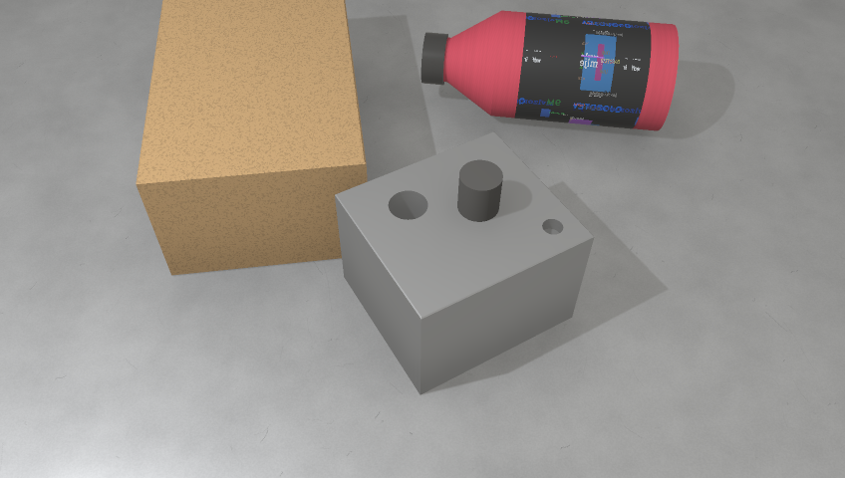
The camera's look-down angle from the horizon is 50°.
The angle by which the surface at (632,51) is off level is 28°.
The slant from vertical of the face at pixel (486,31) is 56°.
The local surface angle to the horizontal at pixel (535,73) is 60°.
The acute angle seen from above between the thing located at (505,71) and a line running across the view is 7°.
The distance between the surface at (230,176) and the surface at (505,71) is 7 inches.
